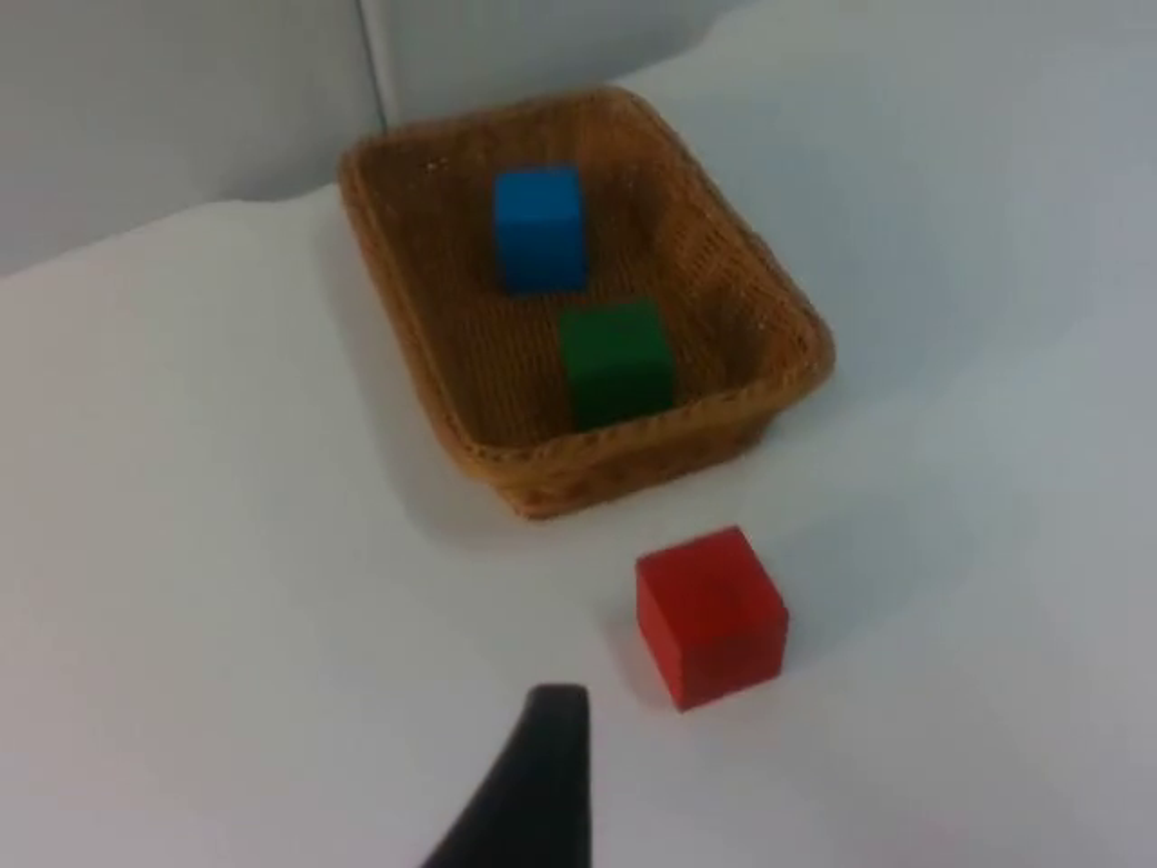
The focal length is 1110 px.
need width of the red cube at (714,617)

64 mm wide.

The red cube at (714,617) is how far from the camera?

Approximately 449 mm.

